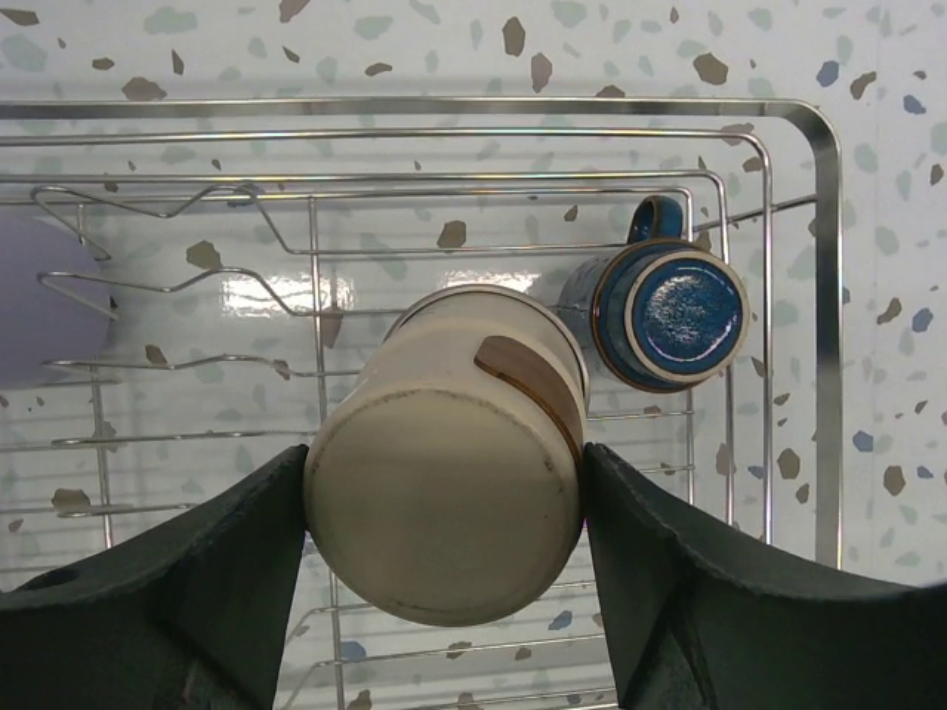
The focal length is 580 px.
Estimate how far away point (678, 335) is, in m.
0.218
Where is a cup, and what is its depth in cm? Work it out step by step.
Location: (656, 311)
Opposite edges: (624, 247), (693, 385)
Size in the image = sqrt((693 - 624)**2 + (385 - 247)**2) = 154 px
Actual size ~ 6.0 cm
Distance from the camera = focal length * actual size / size in the image = 580 * 6.0 / 154 = 22.6 cm
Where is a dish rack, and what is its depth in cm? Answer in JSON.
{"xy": [228, 361], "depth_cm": 30.6}
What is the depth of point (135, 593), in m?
0.069
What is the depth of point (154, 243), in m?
0.297
